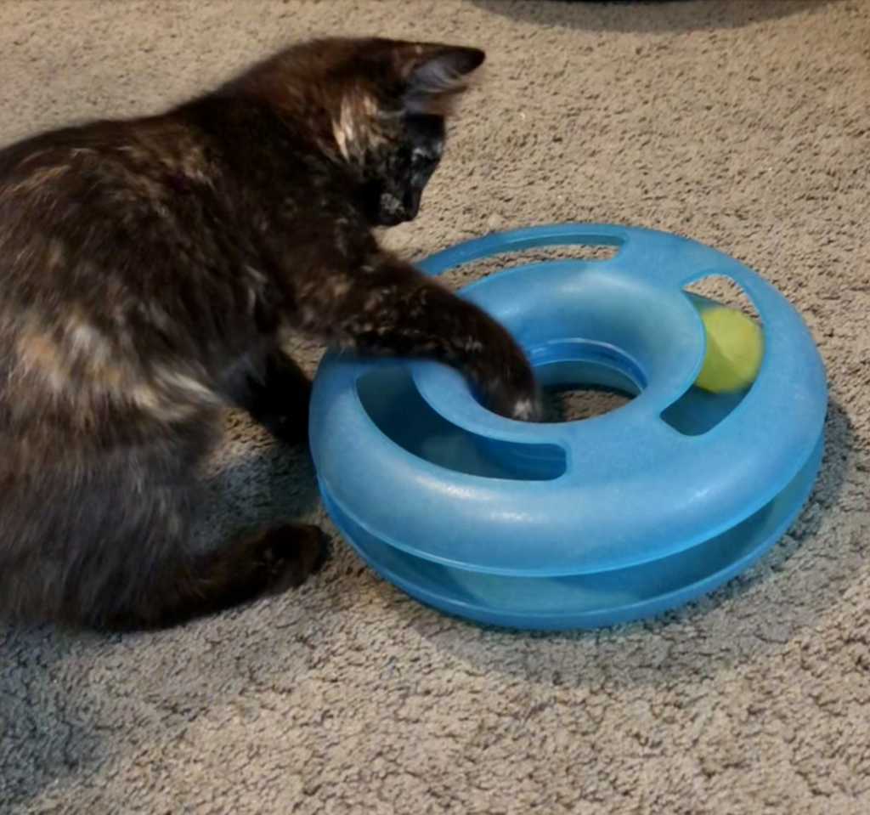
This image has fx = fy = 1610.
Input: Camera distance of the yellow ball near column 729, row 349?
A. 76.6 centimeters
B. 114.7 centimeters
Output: A
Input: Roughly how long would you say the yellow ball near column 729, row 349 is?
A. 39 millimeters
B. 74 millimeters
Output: A
